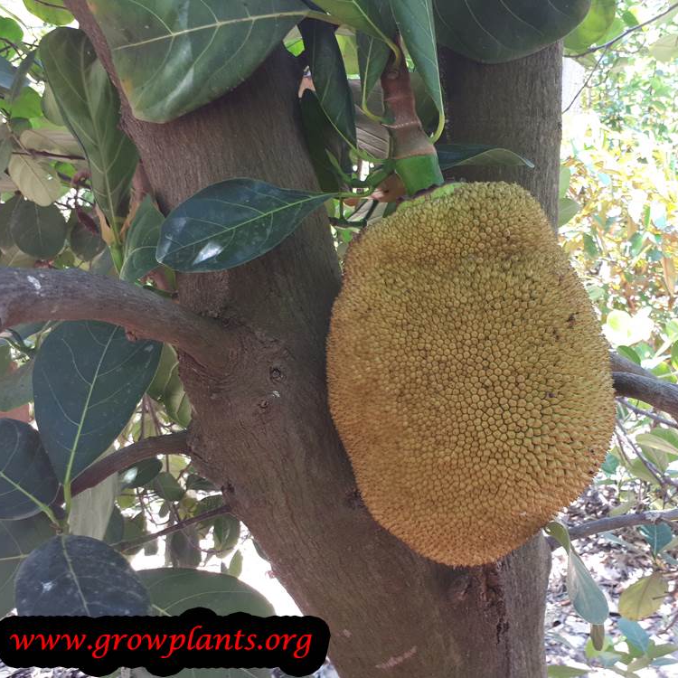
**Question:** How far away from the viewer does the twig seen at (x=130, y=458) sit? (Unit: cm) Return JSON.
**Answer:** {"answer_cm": 94.1}

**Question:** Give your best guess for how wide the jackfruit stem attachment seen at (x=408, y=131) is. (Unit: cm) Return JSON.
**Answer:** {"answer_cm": 3.2}

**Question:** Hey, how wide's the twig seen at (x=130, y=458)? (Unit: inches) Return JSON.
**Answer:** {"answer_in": 0.8}

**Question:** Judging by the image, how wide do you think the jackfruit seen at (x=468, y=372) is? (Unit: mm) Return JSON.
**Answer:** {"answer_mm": 250}

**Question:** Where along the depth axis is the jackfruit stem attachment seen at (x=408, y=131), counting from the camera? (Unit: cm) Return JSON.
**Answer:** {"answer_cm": 93.5}

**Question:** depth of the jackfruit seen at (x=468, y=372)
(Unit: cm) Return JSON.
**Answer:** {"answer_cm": 87.2}

